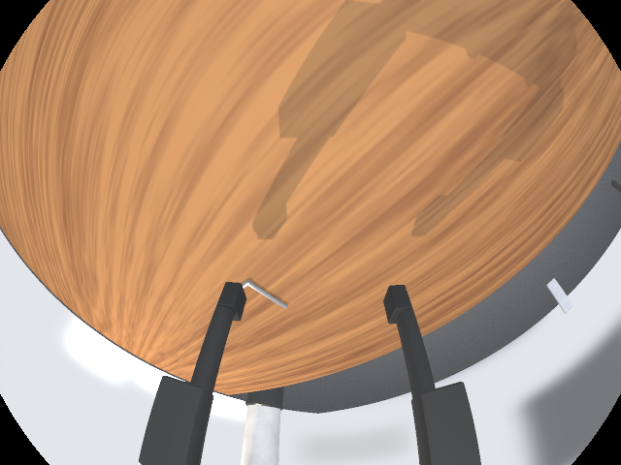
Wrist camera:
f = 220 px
(1) need distance the hex key located at (264, 294) to pixel (139, 158)
Solution: 11 cm.
(2) Say how far pixel (343, 29) is from pixel (220, 171).
Solution: 8 cm.
(3) Find the depth of the hex key located at (264, 294).
Solution: 14 cm.
(4) I want to know how far pixel (384, 374) is from pixel (437, 174).
Solution: 289 cm.
